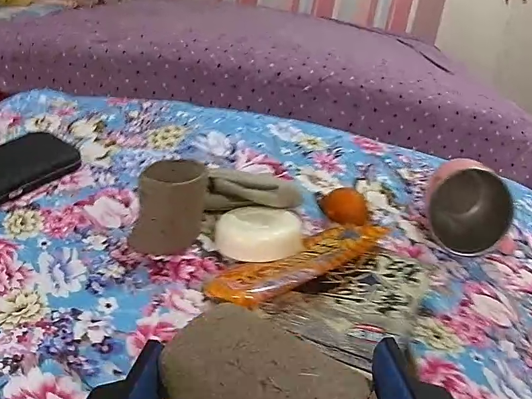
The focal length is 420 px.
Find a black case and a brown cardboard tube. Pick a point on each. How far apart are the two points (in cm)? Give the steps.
Black case: at (1, 173), depth ≈ 29.5 cm
Brown cardboard tube: at (173, 188), depth ≈ 24.6 cm
Offset across the image ≈ 16.9 cm
Depth offset = 29.5 − 24.6 = 4.9 cm
Total distance = √(offset across the image² + depth offset²) = √(16.9² + 4.9²) = 17.6 cm
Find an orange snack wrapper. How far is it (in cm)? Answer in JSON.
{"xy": [248, 285], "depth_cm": 21.4}
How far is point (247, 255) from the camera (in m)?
0.269
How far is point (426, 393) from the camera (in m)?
0.085
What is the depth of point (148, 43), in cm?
95.1
